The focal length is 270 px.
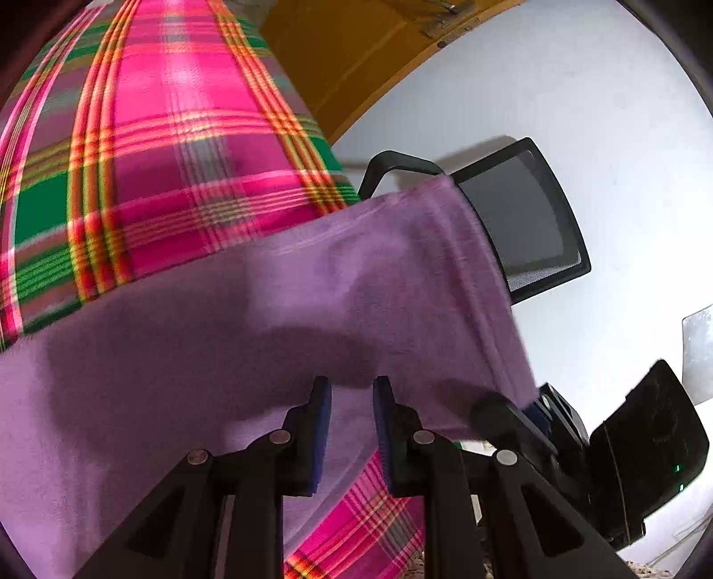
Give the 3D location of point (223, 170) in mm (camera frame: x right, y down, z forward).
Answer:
(-77, -84, 131)

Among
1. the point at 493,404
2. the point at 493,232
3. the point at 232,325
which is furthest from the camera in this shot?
the point at 493,232

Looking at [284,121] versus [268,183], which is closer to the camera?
[268,183]

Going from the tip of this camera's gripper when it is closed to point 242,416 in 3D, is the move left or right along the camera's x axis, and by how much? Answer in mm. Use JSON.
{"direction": "left", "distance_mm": 48}

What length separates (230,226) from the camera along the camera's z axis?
129 millimetres

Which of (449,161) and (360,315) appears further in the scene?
(449,161)

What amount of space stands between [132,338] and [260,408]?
2.59 inches

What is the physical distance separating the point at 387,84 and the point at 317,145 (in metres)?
0.639

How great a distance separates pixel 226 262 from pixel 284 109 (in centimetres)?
15.3

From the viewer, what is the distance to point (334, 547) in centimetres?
11.3

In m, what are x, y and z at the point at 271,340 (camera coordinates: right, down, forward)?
(-0.038, 0.013, 0.122)

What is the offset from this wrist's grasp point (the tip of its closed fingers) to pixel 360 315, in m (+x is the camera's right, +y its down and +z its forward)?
(0.004, -0.033, 0.010)

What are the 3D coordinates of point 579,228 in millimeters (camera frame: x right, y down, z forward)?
(652, -244, 561)

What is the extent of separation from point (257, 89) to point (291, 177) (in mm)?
108

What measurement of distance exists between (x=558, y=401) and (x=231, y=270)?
195 millimetres

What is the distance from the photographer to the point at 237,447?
0.334ft

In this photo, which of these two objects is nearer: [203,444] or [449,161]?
[203,444]

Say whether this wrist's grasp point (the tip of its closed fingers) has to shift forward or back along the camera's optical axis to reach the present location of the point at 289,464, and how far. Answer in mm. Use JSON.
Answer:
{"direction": "back", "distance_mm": 61}

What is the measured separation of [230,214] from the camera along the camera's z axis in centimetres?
13.0

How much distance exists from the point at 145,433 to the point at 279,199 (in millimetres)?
144

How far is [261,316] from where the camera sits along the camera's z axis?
0.122 metres

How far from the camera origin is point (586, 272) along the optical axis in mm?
576

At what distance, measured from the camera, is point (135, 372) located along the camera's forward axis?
8.5cm

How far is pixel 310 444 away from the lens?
7.7 centimetres

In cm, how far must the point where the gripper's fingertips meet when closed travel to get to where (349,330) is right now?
2.8

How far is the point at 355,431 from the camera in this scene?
0.141 m

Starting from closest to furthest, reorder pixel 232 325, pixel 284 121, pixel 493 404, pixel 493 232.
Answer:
pixel 493 404, pixel 232 325, pixel 284 121, pixel 493 232
